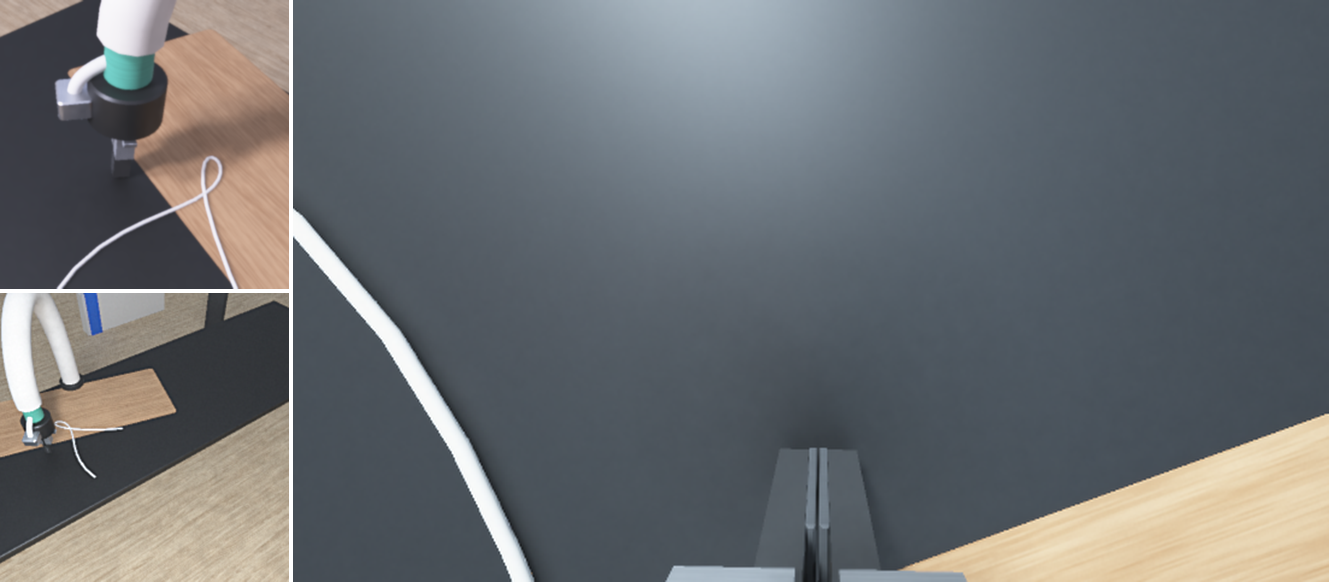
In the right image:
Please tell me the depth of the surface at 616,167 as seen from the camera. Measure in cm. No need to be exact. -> ~10 centimetres
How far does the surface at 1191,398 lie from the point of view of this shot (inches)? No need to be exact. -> ~4 inches
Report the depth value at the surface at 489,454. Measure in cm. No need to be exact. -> ~11 centimetres
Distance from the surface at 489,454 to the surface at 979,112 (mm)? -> ~143 millimetres
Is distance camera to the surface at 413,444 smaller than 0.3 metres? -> Yes
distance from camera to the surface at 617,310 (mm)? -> ~105 millimetres
